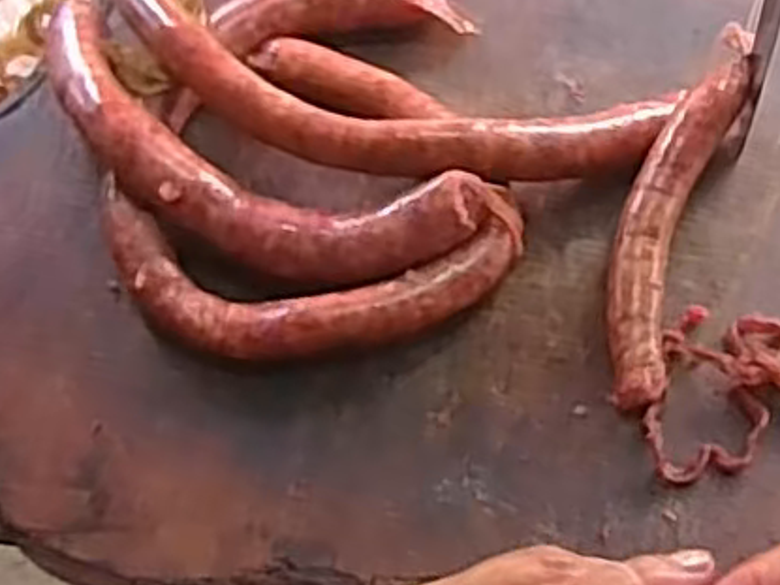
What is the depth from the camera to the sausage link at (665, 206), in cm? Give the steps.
Opposite edges: (732, 24), (622, 411)
Physical size parallel to the image plane: about 16.9 cm
Apparent size = sqrt((732 - 622)^2 + (411 - 24)^2) = 402 px
Focal length: about 1140 px
Depth = focal length * physical size / apparent size = 1140 * 16.9 / 402 = 47.9 cm
